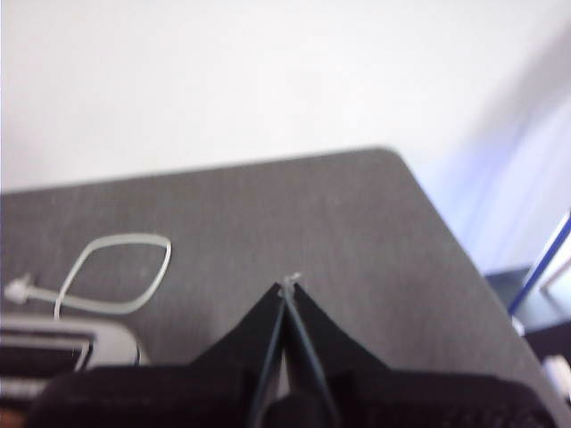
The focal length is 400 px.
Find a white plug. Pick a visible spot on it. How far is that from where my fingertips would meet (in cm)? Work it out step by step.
Where the fingertips would meet: pixel (292, 290), depth ≈ 13.4 cm
White plug: pixel (16, 292), depth ≈ 64.3 cm
Ahead = object depth − fingertip depth = 64.3 − 13.4 = 50.9 cm
Right of the fingertips ≈ -44.0 cm
Down from the fingertips ≈ 10.1 cm
Total distance = √(ahead² + right² + down²) = √(50.9² + (-44.0)² + 10.1²) = 68.0 cm
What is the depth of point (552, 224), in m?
1.325
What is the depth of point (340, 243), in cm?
72.8
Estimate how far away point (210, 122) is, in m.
0.806
